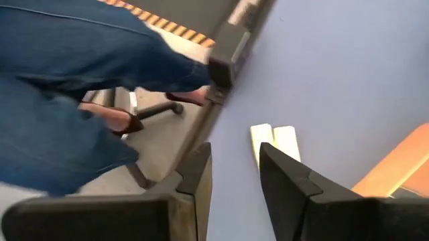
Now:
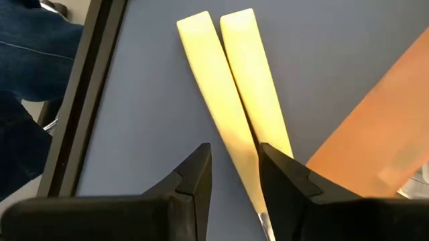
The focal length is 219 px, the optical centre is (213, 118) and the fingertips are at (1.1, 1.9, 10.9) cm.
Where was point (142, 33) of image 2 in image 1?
[227, 130]
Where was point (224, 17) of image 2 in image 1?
[276, 128]
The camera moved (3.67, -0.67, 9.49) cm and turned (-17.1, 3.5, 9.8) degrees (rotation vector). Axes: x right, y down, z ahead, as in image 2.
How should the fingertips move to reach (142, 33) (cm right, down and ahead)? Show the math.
Same point in image 1: (227, 130)
Lens distortion: small
Without the rotation = (227, 130) rotated by (17.1, -3.5, -9.8) degrees = (210, 62)
Disparity in x = 210 − 142 = 68 px
Pixels from centre = 210 − 213 = -3 px
Depth = (focal length × move right − pixels from centre × move ahead) / disparity = (219 × 3.67 − (-3) × 9.49) / 68 = (803.73 − (-28.47)) / 68 = 832.2 / 68 = 12.2 cm
Right of the camera = (x − centre x) × depth / focal length = (142 − 213) × 12.2 / 219 = -4.0 cm
Down from the camera = (y − centre y) × depth / focal length = (33 − 118) × 12.2 / 219 = -4.7 cm
Offset = (right, down, depth) − fingertips = (-4.0, -4.7, 12.2) − (1.1, 1.9, 10.9) = (-5.1, -6.6, 1.3) cm
Between the fingers? no
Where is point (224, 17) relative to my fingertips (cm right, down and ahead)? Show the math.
Same point in image 1: (276, 128)
Lens distortion: small
Without the rotation = (276, 128) rotated by (17.1, -3.5, -9.8) degrees = (259, 52)
Disparity in x = 259 − 224 = 35 px
Pixels from centre = 259 − 213 = 46 px
Depth = (focal length × move right − pixels from centre × move ahead) / disparity = (219 × 3.67 − 46 × 9.49) / 35 = (803.73 − 436.54) / 35 = 367.19 / 35 = 10.5 cm
Right of the camera = (x − centre x) × depth / focal length = (224 − 213) × 10.5 / 219 = 0.5 cm
Down from the camera = (y − centre y) × depth / focal length = (17 − 118) × 10.5 / 219 = -4.8 cm
Offset = (right, down, depth) − fingertips = (0.5, -4.8, 10.5) − (1.1, 1.9, 10.9) = (-0.6, -6.7, -0.4) cm
Between the fingers? no
